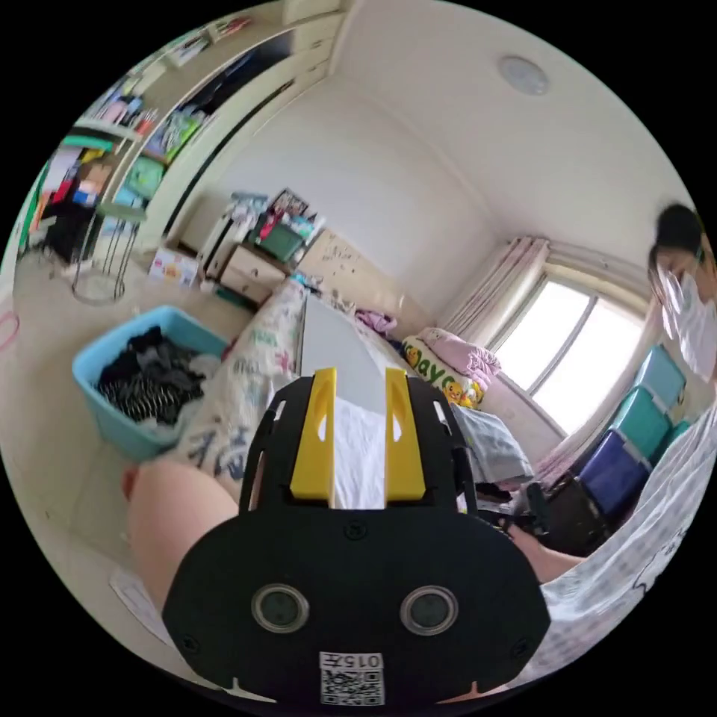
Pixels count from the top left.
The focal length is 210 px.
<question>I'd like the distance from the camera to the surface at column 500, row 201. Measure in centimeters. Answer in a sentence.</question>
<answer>Measured from the camera, the surface at column 500, row 201 is 221 cm away.</answer>
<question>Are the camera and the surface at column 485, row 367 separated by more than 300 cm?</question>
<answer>No</answer>
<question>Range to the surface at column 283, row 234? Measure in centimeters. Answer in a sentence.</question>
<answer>The surface at column 283, row 234 is at a depth of 193 cm.</answer>
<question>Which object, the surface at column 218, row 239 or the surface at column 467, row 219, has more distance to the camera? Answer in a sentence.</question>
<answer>Between the surface at column 218, row 239 and the surface at column 467, row 219, the object deeper in the scene is the surface at column 467, row 219.</answer>
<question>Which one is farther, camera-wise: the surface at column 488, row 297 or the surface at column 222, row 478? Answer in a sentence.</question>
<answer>Of the surface at column 488, row 297 and the surface at column 222, row 478, the more distant from the viewpoint is the surface at column 488, row 297.</answer>
